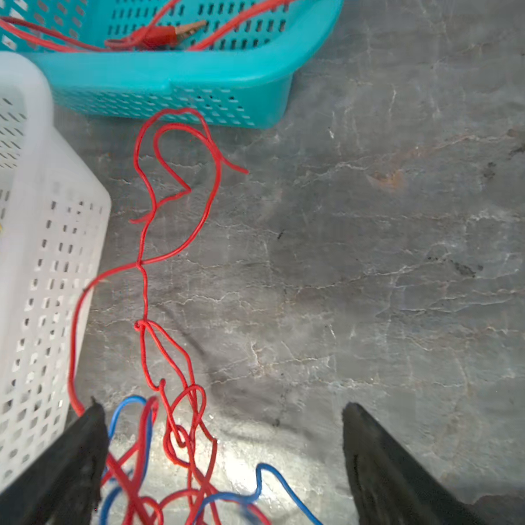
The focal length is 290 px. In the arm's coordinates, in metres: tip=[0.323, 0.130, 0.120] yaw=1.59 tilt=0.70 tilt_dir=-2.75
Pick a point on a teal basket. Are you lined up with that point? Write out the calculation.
Teal basket: pixel (162, 82)
Spot straight below the gripper: (268, 361)
Offset right in the picture ≈ -0.025 m
Offset up in the picture ≈ 0.120 m
Picture right, in the arm's axes = (cos(yaw), sin(yaw)) = (cos(1.59), sin(1.59)) = (-0.019, 1.000)
Picture up, in the arm's axes = (-sin(yaw), cos(yaw)) = (-1.000, -0.019)
Move = offset right · picture right + offset up · picture up = -0.025 · (-0.019, 1.000) + 0.120 · (-1.000, -0.019) = (-0.120, -0.027) m
Target = tip + move = (0.323, 0.130) + (-0.120, -0.027) = (0.203, 0.103) m
Distance to move = √((-0.120)² + (-0.027)²) = 0.123 m
Lined up (within 0.02 m)? 0.123 ≥ 0.02, so no
